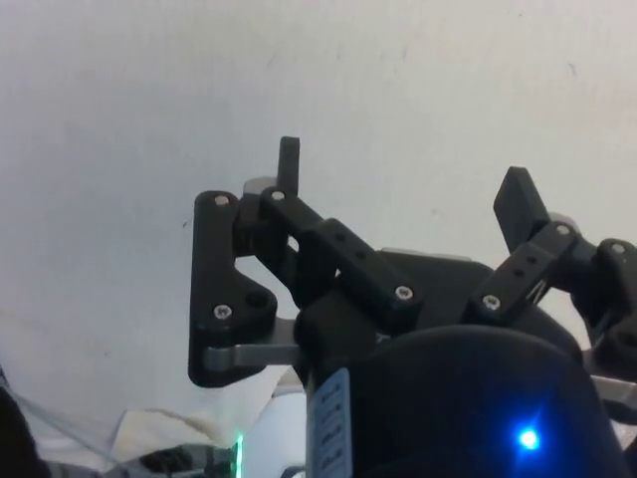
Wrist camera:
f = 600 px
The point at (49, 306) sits 63.0 cm from the camera.
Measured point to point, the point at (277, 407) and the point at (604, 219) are 42.9 cm apart.
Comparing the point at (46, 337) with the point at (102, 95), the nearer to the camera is the point at (102, 95).
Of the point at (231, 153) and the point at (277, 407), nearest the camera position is the point at (231, 153).
